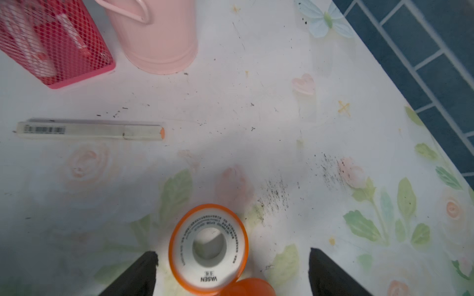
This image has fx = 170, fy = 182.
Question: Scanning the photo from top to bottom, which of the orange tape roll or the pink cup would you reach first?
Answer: the pink cup

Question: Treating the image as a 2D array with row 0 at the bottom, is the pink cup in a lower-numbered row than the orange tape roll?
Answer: no

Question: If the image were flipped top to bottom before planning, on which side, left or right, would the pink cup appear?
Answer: left

